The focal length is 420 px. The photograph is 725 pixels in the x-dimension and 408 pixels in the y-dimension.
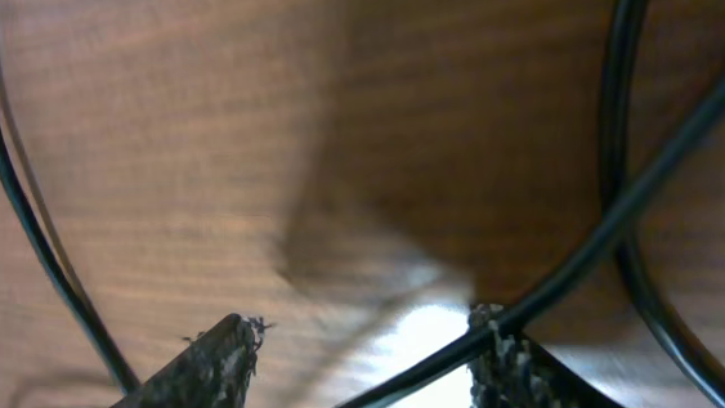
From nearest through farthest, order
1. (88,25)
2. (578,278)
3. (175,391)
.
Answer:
(175,391) < (578,278) < (88,25)

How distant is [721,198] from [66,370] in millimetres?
211

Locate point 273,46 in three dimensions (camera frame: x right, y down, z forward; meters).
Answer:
(-0.021, -0.037, 0.096)

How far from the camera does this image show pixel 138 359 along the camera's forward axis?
0.470 feet

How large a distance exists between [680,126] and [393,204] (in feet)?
0.181

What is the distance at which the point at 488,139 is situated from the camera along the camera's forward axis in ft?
0.282

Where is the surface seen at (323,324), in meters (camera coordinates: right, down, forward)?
(-0.010, 0.032, 0.112)

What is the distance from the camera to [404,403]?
4.30 inches

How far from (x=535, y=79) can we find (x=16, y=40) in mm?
148

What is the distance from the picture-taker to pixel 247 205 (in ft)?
0.362

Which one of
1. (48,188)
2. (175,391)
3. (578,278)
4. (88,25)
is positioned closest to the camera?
(175,391)

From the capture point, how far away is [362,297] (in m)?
0.106

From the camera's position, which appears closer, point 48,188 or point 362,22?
point 362,22

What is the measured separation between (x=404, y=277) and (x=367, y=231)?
0.047 ft

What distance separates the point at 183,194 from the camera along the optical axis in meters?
0.117

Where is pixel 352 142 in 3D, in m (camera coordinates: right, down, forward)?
(-0.002, -0.014, 0.096)

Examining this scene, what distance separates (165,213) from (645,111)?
119 mm

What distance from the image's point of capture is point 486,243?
0.092 metres

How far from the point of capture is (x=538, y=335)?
0.093 meters

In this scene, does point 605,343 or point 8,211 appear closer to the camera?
point 605,343

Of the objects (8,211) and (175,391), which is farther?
(8,211)

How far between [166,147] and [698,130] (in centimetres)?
12.0

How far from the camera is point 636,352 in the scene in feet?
0.285
